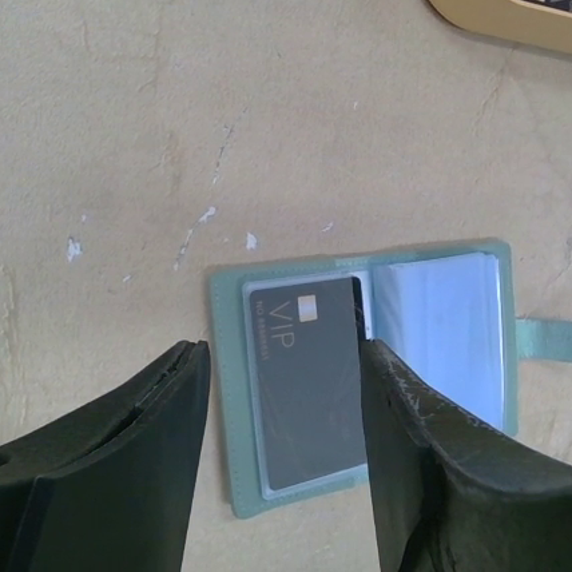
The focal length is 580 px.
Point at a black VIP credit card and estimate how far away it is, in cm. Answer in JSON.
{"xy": [306, 317], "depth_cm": 25.1}
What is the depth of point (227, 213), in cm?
24.3
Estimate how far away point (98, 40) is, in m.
0.222
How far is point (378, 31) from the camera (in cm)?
27.2
